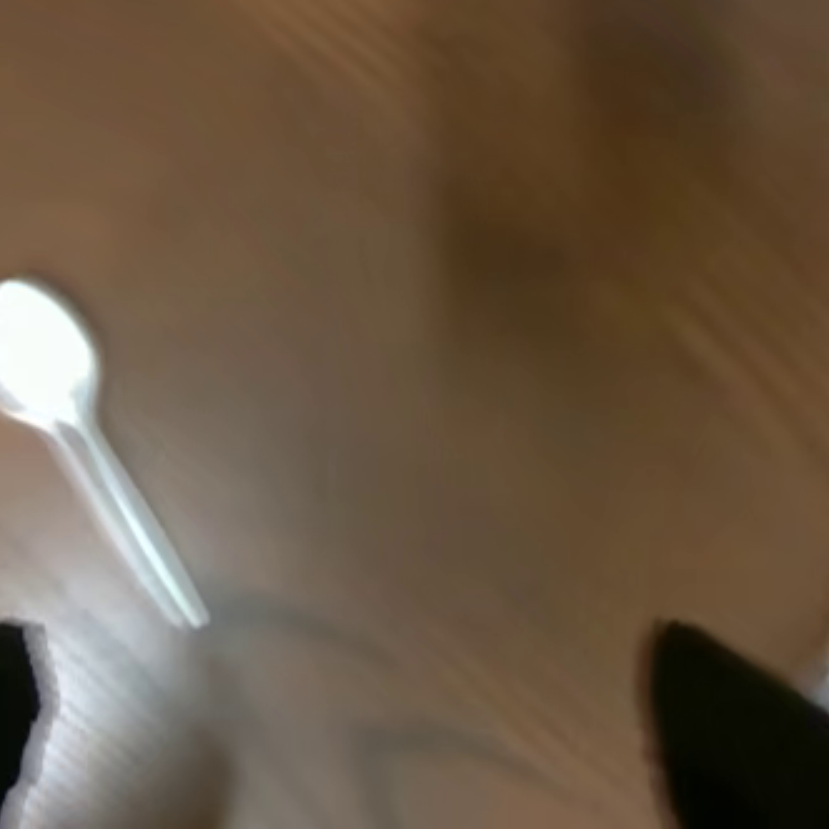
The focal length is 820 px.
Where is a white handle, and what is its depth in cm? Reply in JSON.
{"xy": [131, 524], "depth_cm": 35.4}
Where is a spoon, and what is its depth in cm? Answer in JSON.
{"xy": [18, 336], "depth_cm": 34.8}
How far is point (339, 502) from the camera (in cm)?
35.8
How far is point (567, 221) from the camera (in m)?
0.366
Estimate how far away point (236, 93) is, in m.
0.362
